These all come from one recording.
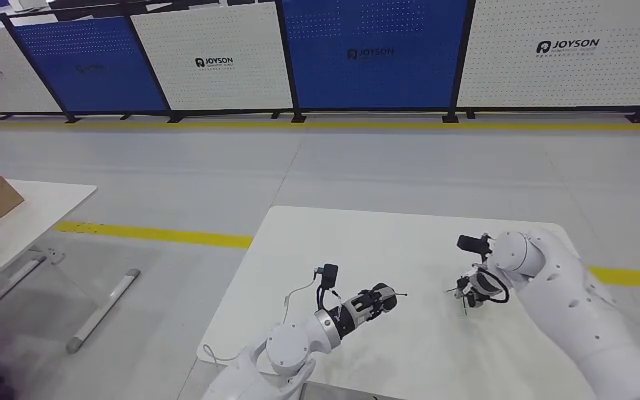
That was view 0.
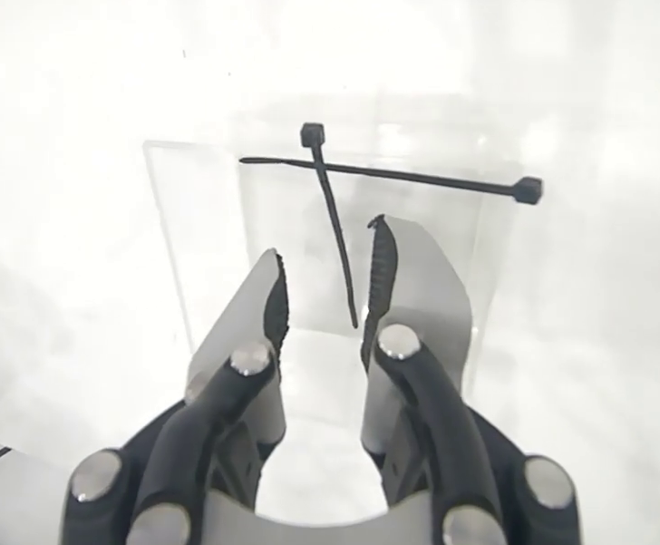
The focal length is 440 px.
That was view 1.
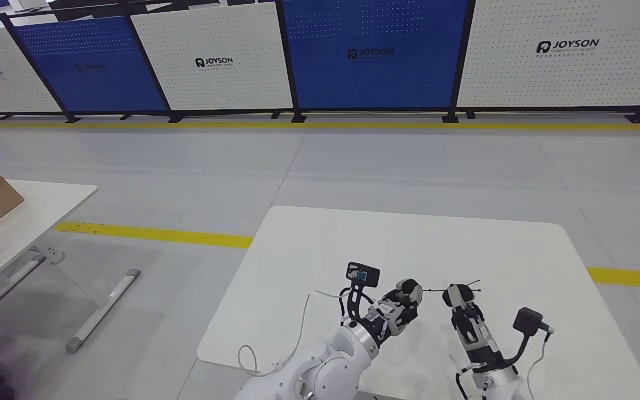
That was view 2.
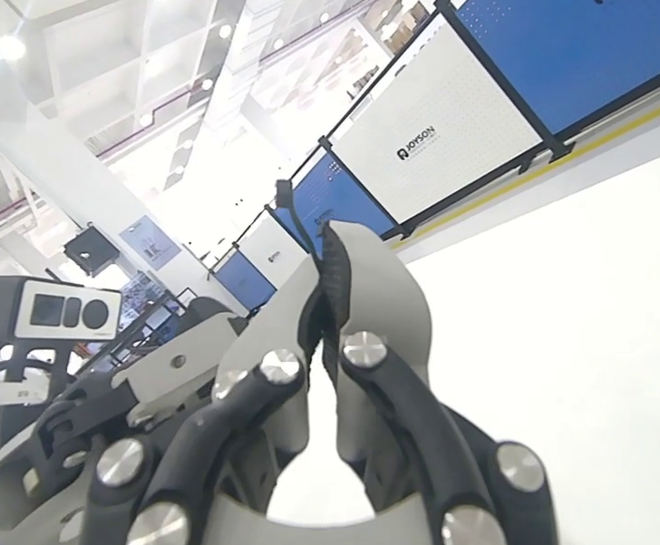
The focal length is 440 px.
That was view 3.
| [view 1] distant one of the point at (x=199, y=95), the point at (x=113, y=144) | the point at (x=113, y=144) |
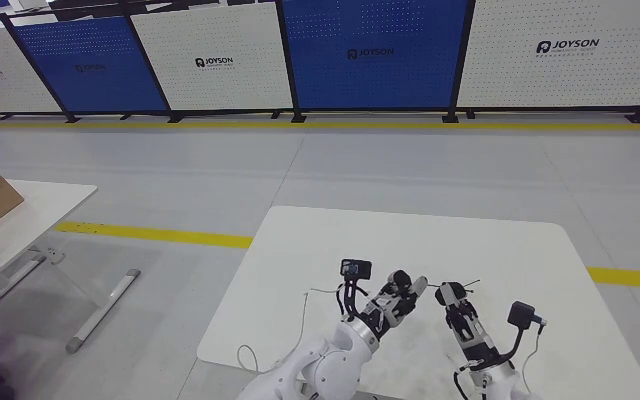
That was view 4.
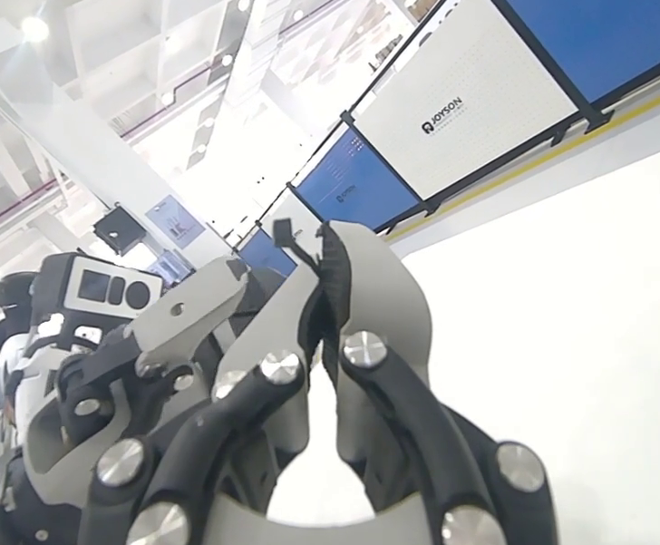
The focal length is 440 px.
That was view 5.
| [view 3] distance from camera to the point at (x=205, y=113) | 737.5 cm |
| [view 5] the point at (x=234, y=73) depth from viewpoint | 696.3 cm |
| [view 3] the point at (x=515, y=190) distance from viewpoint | 232.5 cm |
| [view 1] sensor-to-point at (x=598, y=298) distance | 13.1 cm |
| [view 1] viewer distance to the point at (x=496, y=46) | 10.4 cm |
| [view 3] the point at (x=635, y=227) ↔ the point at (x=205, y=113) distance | 797.9 cm |
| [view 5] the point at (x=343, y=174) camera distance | 343.2 cm |
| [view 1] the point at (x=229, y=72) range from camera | 12.7 cm |
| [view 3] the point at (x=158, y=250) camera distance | 506.9 cm |
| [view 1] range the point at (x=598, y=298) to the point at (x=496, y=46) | 8.4 cm |
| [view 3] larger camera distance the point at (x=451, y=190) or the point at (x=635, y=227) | the point at (x=451, y=190) |
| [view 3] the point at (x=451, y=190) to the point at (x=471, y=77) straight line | 77.9 cm |
